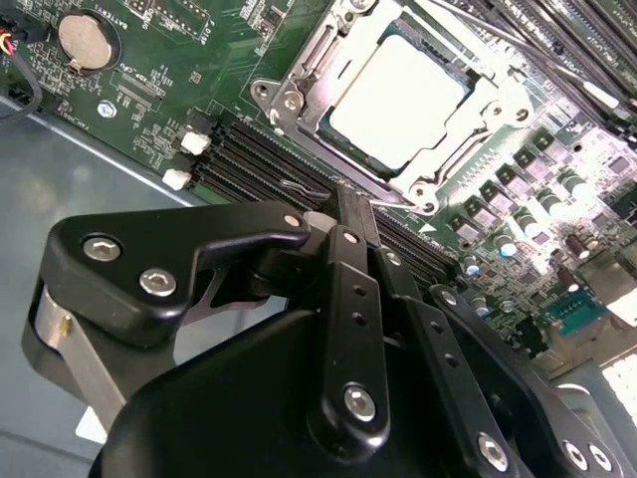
The camera sees the socket at pixel (398, 100) at a depth of 156 millimeters.
Of the two, pixel (210, 107) and pixel (491, 324), the farther is pixel (491, 324).
Taking depth into account, pixel (491, 324) and the socket at pixel (398, 100) are 151 millimeters apart.
Along the camera's viewing axis, pixel (600, 257) is 201 millimeters out.
The picture puts pixel (286, 28) at a depth of 151 millimeters.
The camera is separated from pixel (485, 300) by 224 millimeters.
